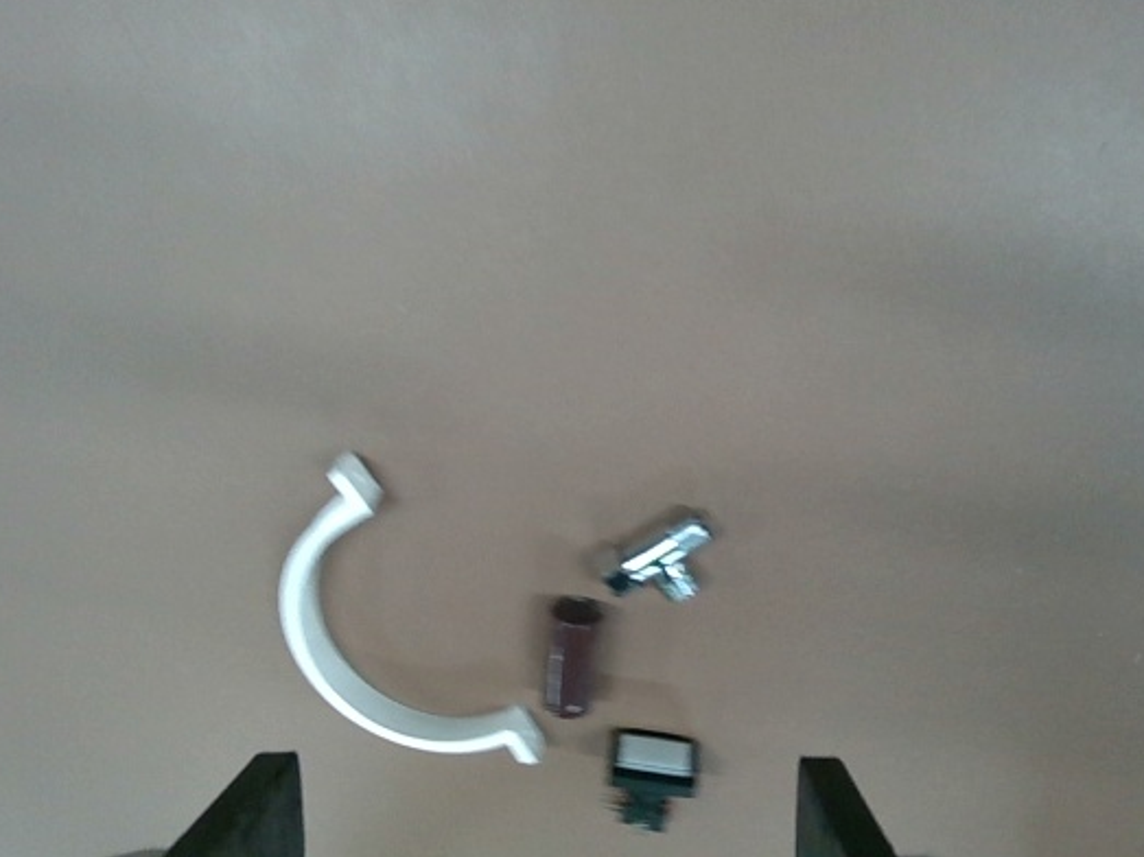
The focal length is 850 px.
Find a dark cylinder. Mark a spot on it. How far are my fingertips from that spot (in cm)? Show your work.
Where the fingertips would meet: pixel (548, 804), depth ≈ 16.4 cm
Dark cylinder: pixel (578, 617), depth ≈ 45.0 cm
Ahead = object depth - fingertip depth = 45.0 - 16.4 = 28.6 cm
Right of the fingertips ≈ -0.2 cm
Down from the fingertips ≈ 0.9 cm
Distance = sqrt(ahead^2 + right^2 + down^2) = sqrt(28.6^2 + (-0.2)^2 + 0.9^2) = 28.6 cm
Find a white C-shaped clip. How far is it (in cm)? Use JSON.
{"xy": [447, 735], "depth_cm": 48.5}
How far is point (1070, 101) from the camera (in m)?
0.358
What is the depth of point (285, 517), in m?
0.463
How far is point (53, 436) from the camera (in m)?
0.457
